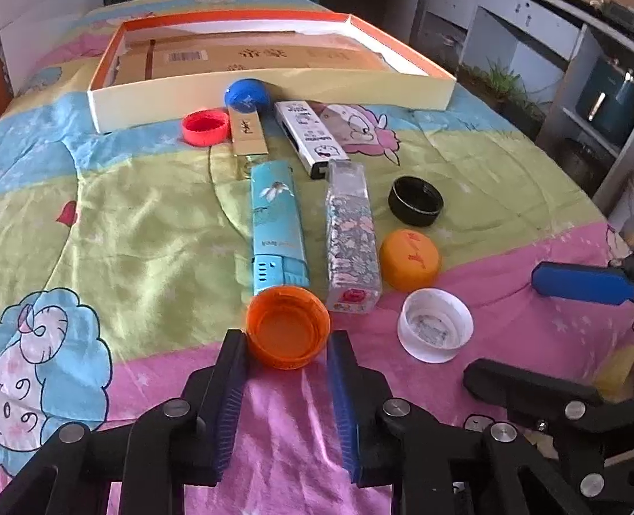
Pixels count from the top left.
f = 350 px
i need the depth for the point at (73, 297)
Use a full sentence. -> The point at (73, 297) is at a depth of 4.9 inches.
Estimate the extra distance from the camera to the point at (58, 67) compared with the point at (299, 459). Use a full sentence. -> The depth gap between the point at (299, 459) and the farther point at (58, 67) is 7.1 inches.
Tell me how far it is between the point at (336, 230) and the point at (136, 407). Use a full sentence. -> The 3D distance between the point at (336, 230) and the point at (136, 407) comes to 4.1 inches.
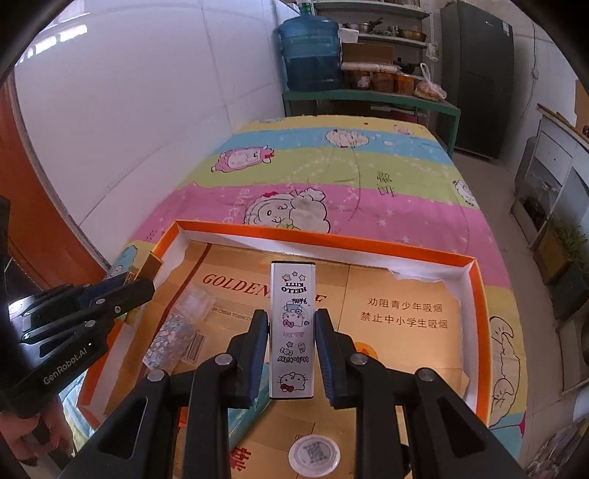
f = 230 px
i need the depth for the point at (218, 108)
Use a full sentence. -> The point at (218, 108) is at a depth of 17.3 inches.
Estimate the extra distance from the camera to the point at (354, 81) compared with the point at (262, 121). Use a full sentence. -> The depth gap between the point at (262, 121) and the farther point at (354, 81) is 8.0 inches.
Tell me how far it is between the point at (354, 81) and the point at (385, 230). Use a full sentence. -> The 3D distance between the point at (354, 81) and the point at (385, 230) comes to 37.1 inches.
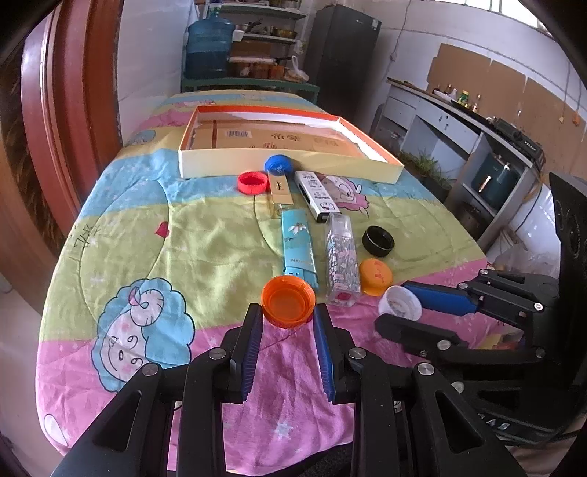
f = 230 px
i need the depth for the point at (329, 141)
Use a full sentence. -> The point at (329, 141) is at a depth of 14.0 inches.
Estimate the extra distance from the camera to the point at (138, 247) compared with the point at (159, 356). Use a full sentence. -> The depth gap between the point at (159, 356) and the farther point at (138, 247) is 1.8 inches.
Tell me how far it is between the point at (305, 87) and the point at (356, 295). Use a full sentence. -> The 3D distance between the point at (305, 87) and the point at (356, 295) comes to 54.4 inches.
